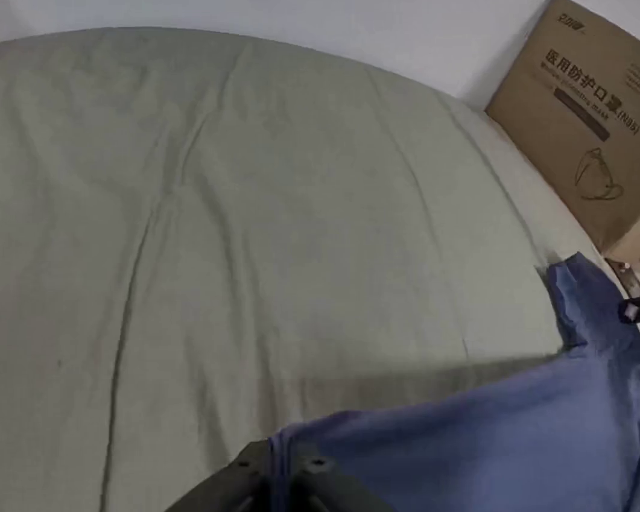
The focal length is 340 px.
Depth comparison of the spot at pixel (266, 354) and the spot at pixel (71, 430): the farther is the spot at pixel (266, 354).
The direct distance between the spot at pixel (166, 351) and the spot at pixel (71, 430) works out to 7.5 cm.
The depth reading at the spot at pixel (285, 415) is 18.8 cm.
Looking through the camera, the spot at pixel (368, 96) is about 60.4 cm away.
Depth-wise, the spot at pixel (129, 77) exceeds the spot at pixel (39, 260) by 20.9 cm.
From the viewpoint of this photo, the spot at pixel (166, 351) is 18.6 cm away.
